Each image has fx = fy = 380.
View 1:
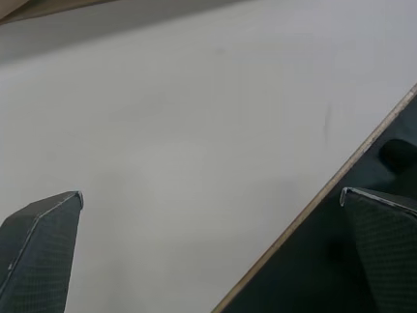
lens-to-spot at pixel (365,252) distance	0.09 meters.
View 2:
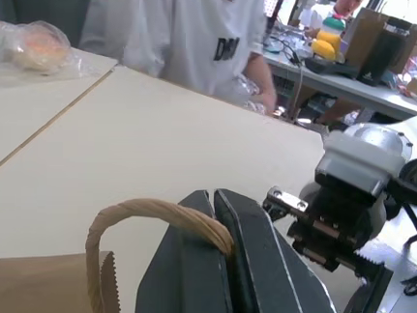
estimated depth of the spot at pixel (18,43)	0.56 meters.
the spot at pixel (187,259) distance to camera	0.06 meters.
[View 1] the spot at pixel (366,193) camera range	0.10 meters.
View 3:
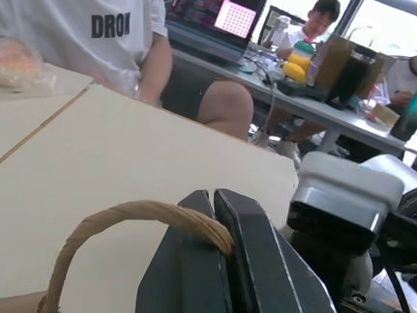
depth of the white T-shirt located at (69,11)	0.92 meters.
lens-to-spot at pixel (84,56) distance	0.95 meters.
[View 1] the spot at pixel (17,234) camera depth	0.07 meters.
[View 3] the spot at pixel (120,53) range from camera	1.03 meters.
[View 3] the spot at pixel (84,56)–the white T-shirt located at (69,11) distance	0.11 meters.
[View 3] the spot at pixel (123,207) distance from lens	0.08 meters.
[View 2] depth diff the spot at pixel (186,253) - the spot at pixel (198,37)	-0.79 meters.
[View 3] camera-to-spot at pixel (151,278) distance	0.07 meters.
